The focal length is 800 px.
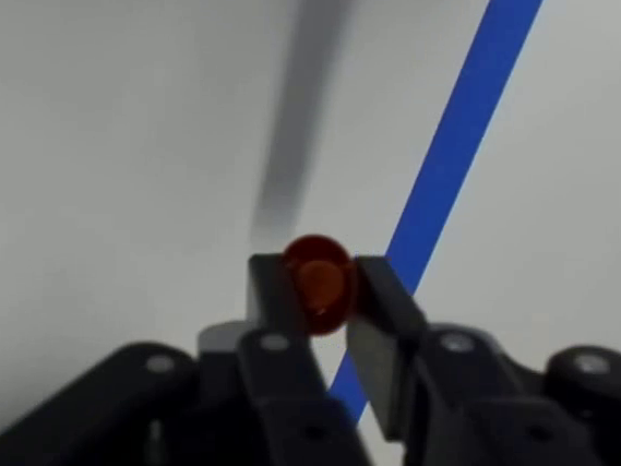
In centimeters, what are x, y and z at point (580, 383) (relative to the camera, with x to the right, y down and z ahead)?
(3.8, 2.2, 12.4)

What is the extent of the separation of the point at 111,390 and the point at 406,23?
0.217 metres

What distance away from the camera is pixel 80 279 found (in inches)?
11.16

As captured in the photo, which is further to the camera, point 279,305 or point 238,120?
point 238,120

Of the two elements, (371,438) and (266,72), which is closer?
(266,72)

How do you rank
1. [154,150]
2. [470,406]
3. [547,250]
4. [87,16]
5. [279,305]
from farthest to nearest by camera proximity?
[547,250], [154,150], [87,16], [279,305], [470,406]

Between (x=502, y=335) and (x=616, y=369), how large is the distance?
0.281 meters

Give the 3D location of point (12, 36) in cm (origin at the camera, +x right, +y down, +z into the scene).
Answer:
(-9.0, -6.0, 23.2)

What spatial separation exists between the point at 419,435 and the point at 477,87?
21.7 cm

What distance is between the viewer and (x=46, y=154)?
25.5cm

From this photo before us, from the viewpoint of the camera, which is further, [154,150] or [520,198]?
[520,198]

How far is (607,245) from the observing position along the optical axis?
405mm

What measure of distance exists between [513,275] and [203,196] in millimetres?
165

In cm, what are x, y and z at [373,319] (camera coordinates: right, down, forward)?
(1.1, 1.6, 15.0)

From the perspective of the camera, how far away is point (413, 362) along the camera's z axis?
131 mm

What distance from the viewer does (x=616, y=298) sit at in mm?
430

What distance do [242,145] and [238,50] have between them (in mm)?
35

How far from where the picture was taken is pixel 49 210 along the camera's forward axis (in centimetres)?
26.5

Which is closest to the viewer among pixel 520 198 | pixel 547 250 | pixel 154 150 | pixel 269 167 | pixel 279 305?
pixel 279 305

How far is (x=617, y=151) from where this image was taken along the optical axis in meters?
0.377

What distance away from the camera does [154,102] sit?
264mm

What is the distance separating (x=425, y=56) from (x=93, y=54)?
0.410 feet

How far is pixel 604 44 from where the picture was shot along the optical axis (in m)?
0.342
